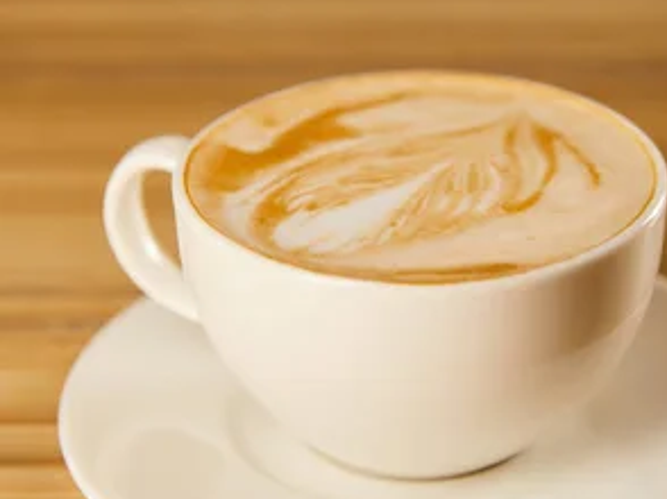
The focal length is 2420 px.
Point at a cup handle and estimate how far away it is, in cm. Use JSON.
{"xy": [139, 227], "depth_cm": 57.5}
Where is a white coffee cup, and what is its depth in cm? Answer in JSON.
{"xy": [395, 334], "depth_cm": 48.9}
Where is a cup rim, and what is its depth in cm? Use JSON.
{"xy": [441, 286], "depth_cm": 48.7}
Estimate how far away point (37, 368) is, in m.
0.587
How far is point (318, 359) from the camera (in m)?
0.498
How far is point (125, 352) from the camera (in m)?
0.578
